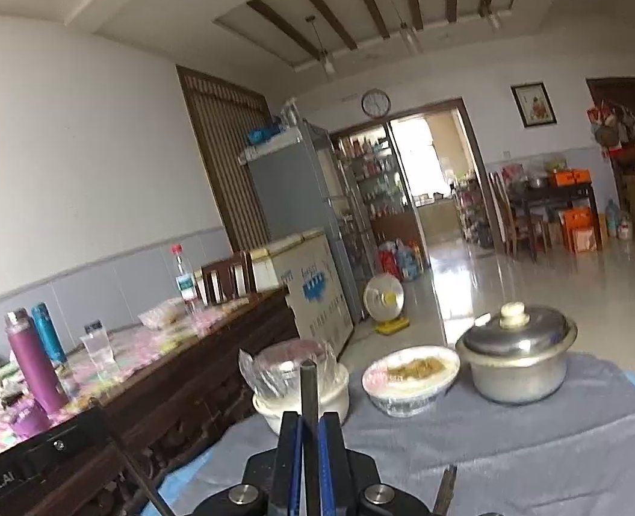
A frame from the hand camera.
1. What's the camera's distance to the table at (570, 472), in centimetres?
The table at (570, 472) sits about 32 cm away.
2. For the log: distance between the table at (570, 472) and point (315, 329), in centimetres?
194 cm or so.
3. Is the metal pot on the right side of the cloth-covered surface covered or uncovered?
The metal pot is covered with a lid.
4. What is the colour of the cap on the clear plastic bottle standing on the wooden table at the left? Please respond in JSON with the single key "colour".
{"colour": "red"}
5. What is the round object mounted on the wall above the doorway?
The round object above the doorway is a wall clock.
